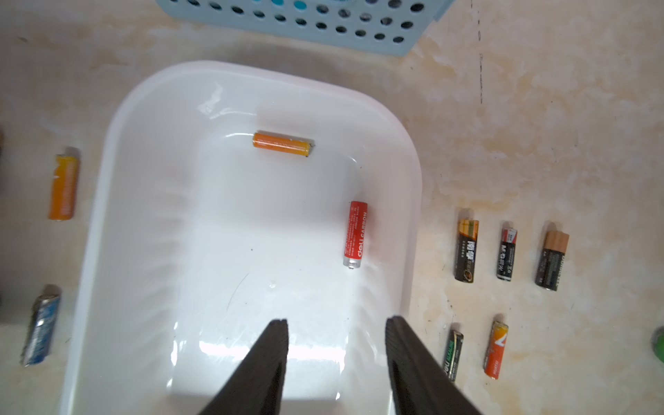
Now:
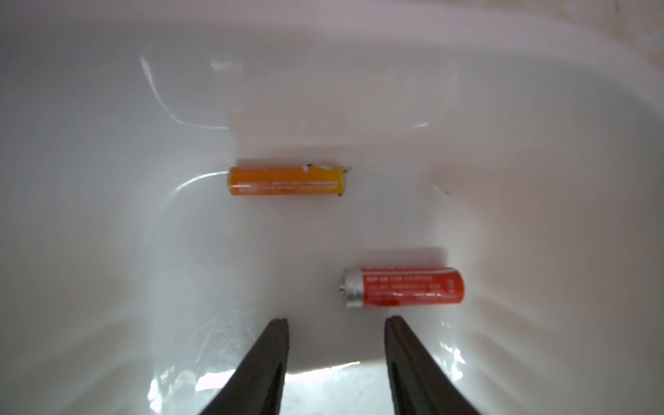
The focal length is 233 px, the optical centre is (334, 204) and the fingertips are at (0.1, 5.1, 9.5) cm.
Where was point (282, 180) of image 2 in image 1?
[279, 142]
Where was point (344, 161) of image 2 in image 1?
[311, 139]
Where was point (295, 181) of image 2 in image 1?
[285, 144]
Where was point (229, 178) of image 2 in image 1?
[253, 137]
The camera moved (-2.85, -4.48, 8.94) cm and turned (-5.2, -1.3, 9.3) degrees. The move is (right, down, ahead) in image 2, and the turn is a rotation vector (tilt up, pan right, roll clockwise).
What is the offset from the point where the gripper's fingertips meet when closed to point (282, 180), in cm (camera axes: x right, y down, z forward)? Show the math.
In image 1: (279, 142)
Lens distortion: small, but non-square pixels can throw off triangulation
Estimated depth ≈ 8.7 cm
Right of the camera = (x − centre x) × depth / focal length = (282 − 334) × 8.7 / 233 = -1.9 cm
Down from the camera = (y − centre y) × depth / focal length = (180 − 204) × 8.7 / 233 = -0.9 cm
From the fingertips = (right, down, depth) − fingertips = (-1.9, -0.9, 8.7) − (0.1, 5.1, 9.5) = (-2.0, -6.0, -0.8) cm
If I closed now, would that point be between the fingertips? no
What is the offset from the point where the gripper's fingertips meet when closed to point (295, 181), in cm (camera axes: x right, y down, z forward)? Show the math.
In image 1: (285, 144)
Lens distortion: small, but non-square pixels can throw off triangulation
Estimated depth ≈ 8.7 cm
Right of the camera = (x − centre x) × depth / focal length = (295 − 334) × 8.7 / 233 = -1.5 cm
Down from the camera = (y − centre y) × depth / focal length = (181 − 204) × 8.7 / 233 = -0.9 cm
From the fingertips = (right, down, depth) − fingertips = (-1.5, -0.9, 8.7) − (0.1, 5.1, 9.5) = (-1.6, -6.0, -0.8) cm
If I closed now, would that point be between the fingertips? no
